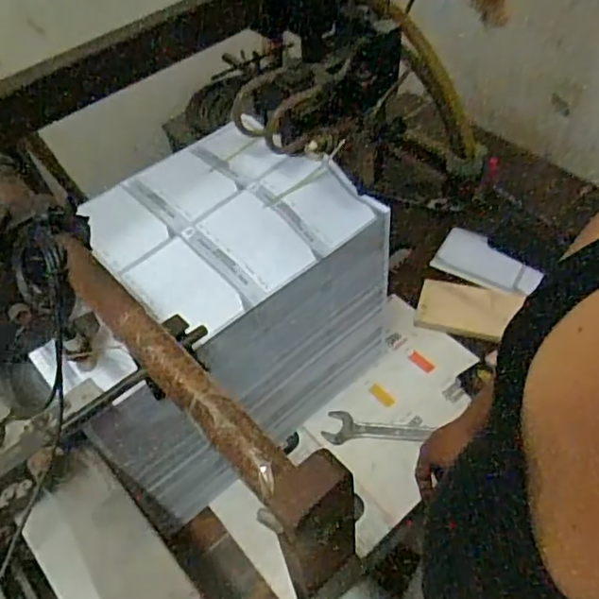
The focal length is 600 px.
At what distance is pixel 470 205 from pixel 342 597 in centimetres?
83.7

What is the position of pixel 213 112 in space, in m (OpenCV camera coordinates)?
(-0.226, -0.488, 1.568)

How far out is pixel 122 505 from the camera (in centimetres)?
56.7

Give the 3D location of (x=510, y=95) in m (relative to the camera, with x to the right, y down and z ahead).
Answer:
(0.466, -0.449, 1.322)

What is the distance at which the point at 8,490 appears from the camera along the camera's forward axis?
514mm

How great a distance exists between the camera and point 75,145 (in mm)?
1632

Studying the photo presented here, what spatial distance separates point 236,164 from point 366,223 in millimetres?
196

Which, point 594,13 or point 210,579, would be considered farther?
point 594,13

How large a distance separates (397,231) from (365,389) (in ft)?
1.088

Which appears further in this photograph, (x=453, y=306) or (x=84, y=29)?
(x=84, y=29)

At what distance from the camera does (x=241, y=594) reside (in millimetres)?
771

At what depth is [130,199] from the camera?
30.86 inches

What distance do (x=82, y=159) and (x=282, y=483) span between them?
151.2cm

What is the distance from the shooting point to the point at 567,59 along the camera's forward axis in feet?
4.152

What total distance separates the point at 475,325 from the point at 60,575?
0.702 m

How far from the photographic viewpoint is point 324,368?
87.3cm

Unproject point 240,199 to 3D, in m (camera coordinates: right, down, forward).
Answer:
(-0.075, -0.127, 0.761)

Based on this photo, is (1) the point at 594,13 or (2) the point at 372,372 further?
(1) the point at 594,13

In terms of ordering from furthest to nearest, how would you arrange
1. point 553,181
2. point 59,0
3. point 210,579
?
1. point 59,0
2. point 553,181
3. point 210,579

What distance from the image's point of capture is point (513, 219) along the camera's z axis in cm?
113.1

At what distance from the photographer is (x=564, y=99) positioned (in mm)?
1361

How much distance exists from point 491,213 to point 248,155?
547mm

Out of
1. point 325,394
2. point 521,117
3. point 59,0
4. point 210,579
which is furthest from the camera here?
point 59,0
